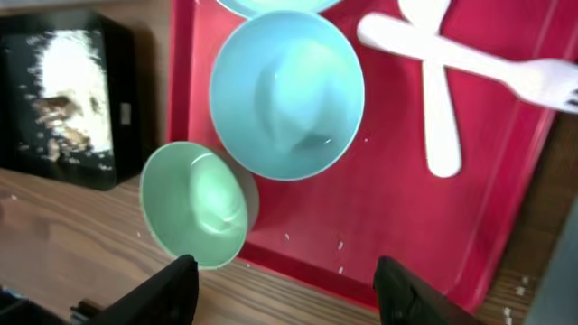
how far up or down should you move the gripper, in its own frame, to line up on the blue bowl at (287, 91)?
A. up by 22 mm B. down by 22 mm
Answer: A. up by 22 mm
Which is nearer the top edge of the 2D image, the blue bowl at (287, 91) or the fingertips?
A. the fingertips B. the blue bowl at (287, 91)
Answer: B. the blue bowl at (287, 91)
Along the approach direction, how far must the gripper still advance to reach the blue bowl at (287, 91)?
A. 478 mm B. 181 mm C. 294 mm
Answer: B. 181 mm
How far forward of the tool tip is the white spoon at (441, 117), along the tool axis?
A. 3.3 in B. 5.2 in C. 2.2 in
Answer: B. 5.2 in
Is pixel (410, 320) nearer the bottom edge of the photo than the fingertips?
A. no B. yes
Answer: B. yes
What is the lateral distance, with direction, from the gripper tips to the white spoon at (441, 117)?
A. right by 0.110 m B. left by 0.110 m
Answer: A. right by 0.110 m
